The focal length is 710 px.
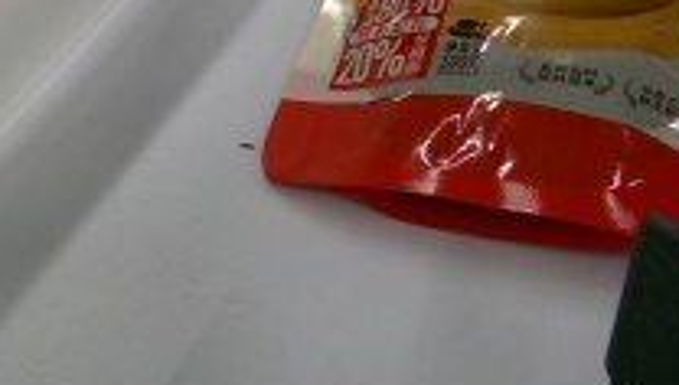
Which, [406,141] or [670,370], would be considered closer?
[670,370]

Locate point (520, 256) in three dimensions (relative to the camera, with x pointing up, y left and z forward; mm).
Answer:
(-13, -35, 150)

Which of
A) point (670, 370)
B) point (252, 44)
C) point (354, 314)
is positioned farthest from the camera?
point (252, 44)

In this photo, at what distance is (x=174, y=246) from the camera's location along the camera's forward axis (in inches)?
5.99

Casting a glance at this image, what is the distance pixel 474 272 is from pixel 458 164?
22mm

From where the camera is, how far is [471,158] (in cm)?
14.4

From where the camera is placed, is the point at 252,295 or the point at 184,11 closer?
the point at 252,295

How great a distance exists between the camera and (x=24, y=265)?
150 millimetres

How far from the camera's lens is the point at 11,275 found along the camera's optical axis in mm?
149

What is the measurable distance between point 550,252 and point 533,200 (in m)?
0.016

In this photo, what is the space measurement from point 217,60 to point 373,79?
46mm

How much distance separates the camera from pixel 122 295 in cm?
14.5

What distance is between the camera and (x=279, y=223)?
0.155m

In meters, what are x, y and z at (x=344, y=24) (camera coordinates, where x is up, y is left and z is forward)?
(0.040, 0.000, 0.177)

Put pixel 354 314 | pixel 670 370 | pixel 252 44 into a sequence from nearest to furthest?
pixel 670 370
pixel 354 314
pixel 252 44

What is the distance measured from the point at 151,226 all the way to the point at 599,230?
0.091m

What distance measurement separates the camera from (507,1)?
16.0 cm

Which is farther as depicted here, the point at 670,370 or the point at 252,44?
the point at 252,44

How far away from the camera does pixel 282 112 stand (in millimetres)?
165

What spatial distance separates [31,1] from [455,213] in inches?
4.35

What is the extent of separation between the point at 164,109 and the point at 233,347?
0.219 ft

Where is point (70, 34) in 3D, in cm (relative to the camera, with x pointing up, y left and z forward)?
(4.2, 7.2, 18.3)

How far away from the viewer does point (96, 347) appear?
0.139m
